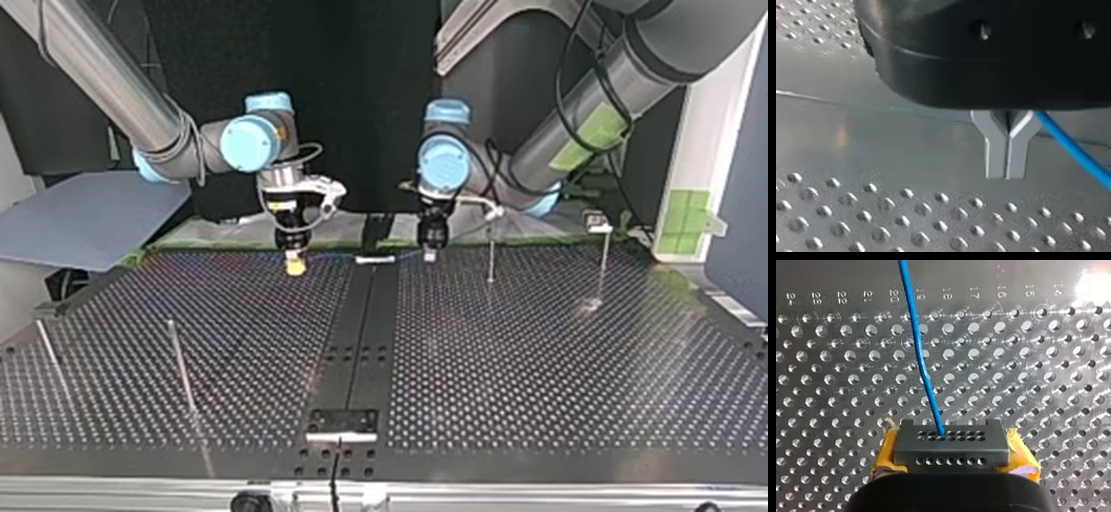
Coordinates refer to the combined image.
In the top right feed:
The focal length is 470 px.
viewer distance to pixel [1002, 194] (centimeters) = 27.3
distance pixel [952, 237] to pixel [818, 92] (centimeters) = 14.0
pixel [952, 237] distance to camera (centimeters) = 24.3
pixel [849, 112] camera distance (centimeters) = 30.7
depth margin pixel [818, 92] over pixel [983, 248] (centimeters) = 7.7
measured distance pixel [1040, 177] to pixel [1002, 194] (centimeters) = 3.2
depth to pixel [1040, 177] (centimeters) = 28.9
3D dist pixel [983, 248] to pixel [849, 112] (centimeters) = 12.8
